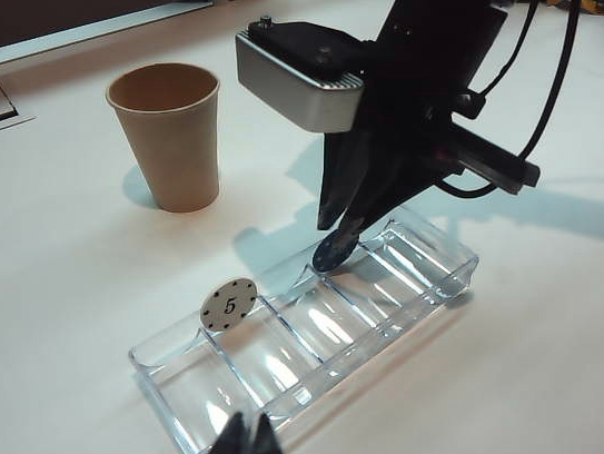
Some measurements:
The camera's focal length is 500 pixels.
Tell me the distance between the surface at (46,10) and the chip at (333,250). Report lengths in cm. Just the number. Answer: 47.9
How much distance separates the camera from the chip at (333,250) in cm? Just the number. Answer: 32.6
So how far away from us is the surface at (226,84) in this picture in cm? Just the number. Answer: 54.6
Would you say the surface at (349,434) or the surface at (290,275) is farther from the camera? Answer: surface at (290,275)
